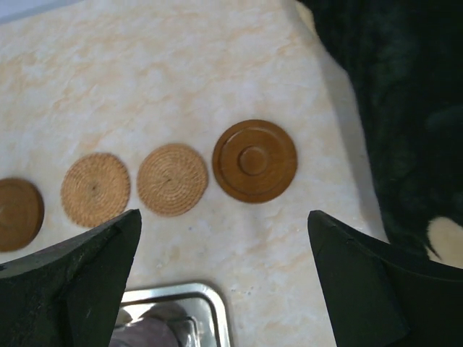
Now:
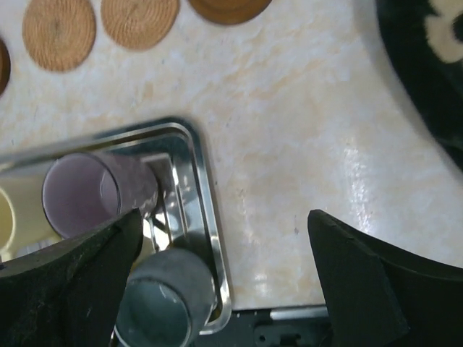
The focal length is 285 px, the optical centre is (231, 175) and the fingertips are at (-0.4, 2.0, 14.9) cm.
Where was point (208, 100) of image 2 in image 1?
[232, 268]
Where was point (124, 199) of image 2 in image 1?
out of view
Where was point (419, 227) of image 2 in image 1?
out of view
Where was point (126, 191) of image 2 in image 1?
out of view
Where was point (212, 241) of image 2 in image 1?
out of view
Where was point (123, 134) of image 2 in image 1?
[146, 294]
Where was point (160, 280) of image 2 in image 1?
out of view
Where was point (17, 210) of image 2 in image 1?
out of view
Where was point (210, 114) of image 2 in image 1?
[233, 282]
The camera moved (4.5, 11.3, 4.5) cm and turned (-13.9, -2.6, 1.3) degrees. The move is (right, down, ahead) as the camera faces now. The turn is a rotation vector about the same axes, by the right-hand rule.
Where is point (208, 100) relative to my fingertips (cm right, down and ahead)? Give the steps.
In image 1: (232, 268)
Lens distortion: small
Without the rotation = (232, 268) rotated by (13.9, 2.6, -1.3) degrees = (246, 196)
Shift in y = 196 - 100 = 96 px
Pixels from centre = 196 - 175 = 21 px
Depth = (focal length * move down - pixels from centre * move ahead) / shift = (285 * 11.3 - 21 * 4.5) / 96 = (3220.5 - 94.5) / 96 = 3126 / 96 = 32.6 cm
Right of the camera = (x - centre x) * depth / focal length = (208 - 231) * 32.6 / 285 = -2.6 cm
Down from the camera = (y - centre y) * depth / focal length = (100 - 175) * 32.6 / 285 = -8.6 cm
Offset = (right, down, depth) - fingertips = (-2.6, -8.6, 32.6) - (-0.4, 2.0, 14.9) = (-2.2, -10.6, 17.7) cm
If I closed now, would that point be between the fingertips? no
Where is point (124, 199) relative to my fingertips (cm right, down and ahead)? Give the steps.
In image 1: out of view, so can't triangulate
Depth ~ 26.4 cm
Right of the camera = (x - centre x) * depth / focal length = (124 - 231) * 26.4 / 285 = -9.9 cm
Down from the camera = (y - centre y) * depth / focal length = (199 - 175) * 26.4 / 285 = 2.2 cm
Offset = (right, down, depth) - fingertips = (-9.9, 2.2, 26.4) - (-0.4, 2.0, 14.9) = (-9.5, 0.2, 11.5) cm
If I closed now, would that point be between the fingertips? no
